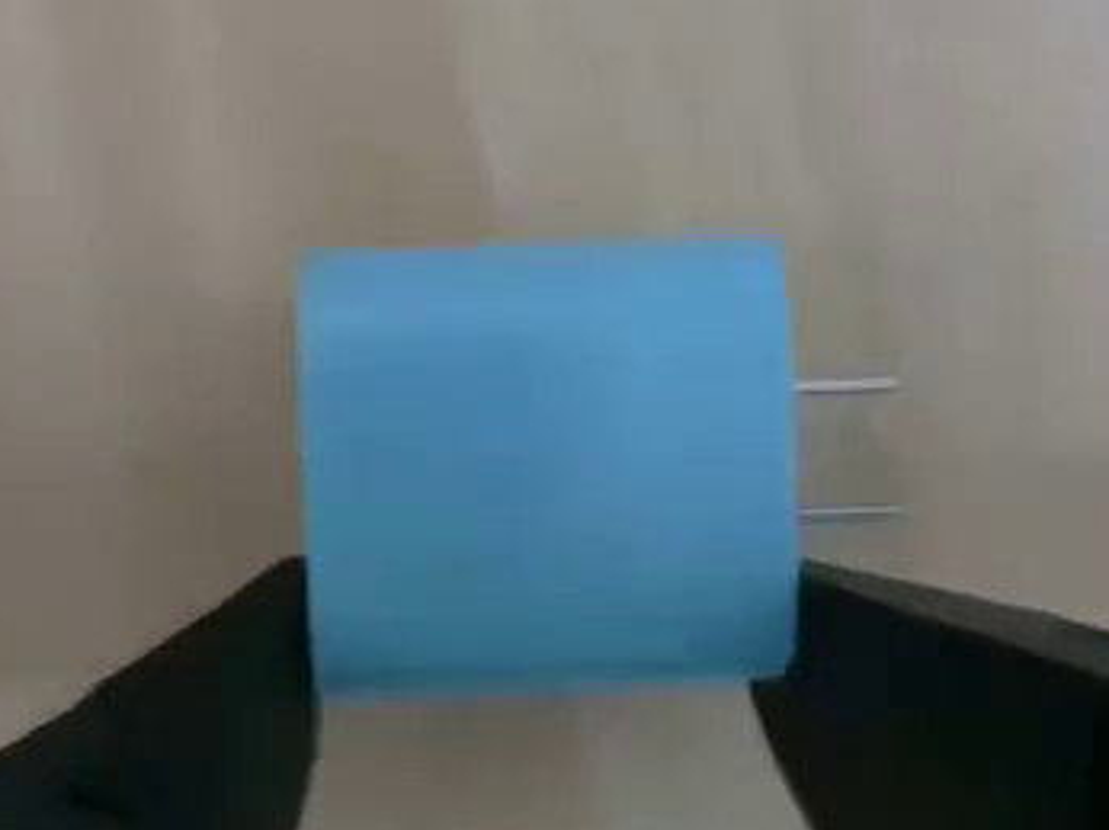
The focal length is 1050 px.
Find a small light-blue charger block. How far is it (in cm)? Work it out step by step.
Location: (549, 382)
Edges: (303, 474), (793, 460)
Size in the image = √((793 − 303)² + (474 − 460)²) = 490 px
Real size ≈ 4.3 cm
Distance from the camera = focal length × real size / size in the image = 1050 × 4.3 / 490 = 9.2 cm
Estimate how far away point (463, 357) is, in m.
0.09
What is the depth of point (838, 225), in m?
0.12
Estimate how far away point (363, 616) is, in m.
0.09
